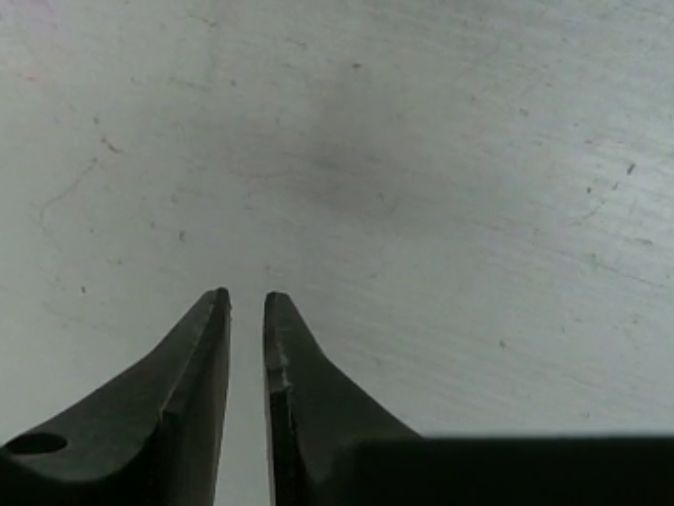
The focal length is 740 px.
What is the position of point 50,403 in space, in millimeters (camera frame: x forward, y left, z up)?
(255, 101, -53)

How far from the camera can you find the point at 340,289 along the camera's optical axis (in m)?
0.21

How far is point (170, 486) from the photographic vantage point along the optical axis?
0.248ft

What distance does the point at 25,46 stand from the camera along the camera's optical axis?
0.20 meters

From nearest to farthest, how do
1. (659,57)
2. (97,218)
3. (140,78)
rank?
(659,57)
(140,78)
(97,218)

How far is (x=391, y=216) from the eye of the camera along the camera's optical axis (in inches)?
7.89

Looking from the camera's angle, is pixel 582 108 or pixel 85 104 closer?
pixel 582 108

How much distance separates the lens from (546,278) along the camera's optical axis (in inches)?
7.88

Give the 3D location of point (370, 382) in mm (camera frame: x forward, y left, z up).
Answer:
(225, -10, -39)

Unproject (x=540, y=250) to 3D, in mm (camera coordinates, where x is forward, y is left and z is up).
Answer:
(197, -53, 1)

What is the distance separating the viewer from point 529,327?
207mm

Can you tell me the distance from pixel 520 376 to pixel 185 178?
0.360ft

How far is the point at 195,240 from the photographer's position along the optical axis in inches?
8.44

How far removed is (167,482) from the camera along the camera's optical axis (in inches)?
2.86

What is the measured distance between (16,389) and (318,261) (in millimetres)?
126

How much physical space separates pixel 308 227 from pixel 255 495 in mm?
104

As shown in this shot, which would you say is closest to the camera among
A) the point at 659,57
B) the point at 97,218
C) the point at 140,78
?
the point at 659,57

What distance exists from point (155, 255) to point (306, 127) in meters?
0.06

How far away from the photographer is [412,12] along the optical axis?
0.18 meters

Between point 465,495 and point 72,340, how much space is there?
227 millimetres

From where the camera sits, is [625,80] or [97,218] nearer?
[625,80]

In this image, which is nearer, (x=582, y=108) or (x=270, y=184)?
(x=582, y=108)

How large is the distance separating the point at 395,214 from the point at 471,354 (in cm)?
4.7
